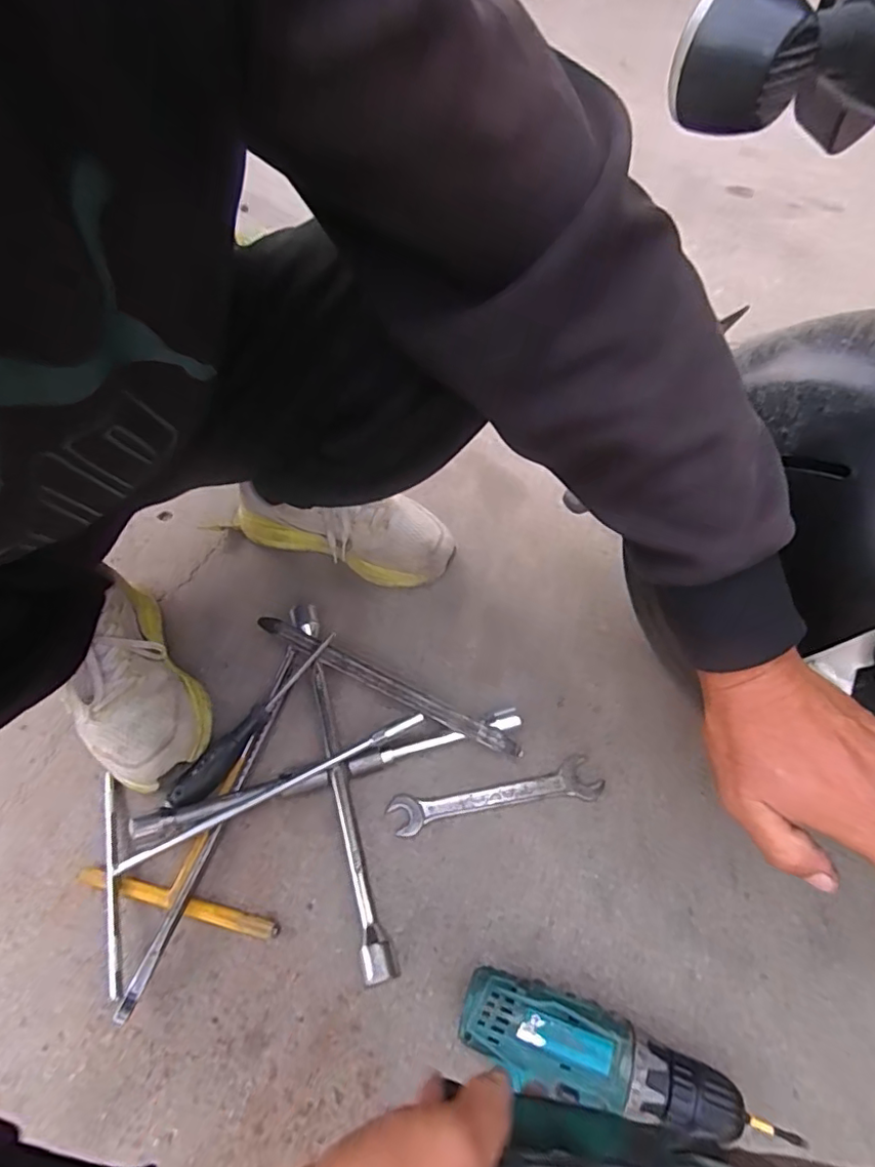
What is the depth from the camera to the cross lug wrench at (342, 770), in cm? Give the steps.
Opposite edges: (316, 620), (168, 909)
True size parallel to the image plane ~ 29.6 cm
Apparent size = sqrt((316 - 168)**2 + (909 - 620)**2) = 325 px
Focal length ~ 590 px
Depth = focal length * true size / apparent size = 590 * 29.6 / 325 = 53.7 cm
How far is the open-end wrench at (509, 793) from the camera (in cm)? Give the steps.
Opposite edges: (402, 821), (603, 779)
True size parallel to the image plane ~ 18.7 cm
Apparent size = sqrt((603 - 402)**2 + (821 - 779)**2) = 205 px
Depth = focal length * true size / apparent size = 590 * 18.7 / 205 = 53.8 cm
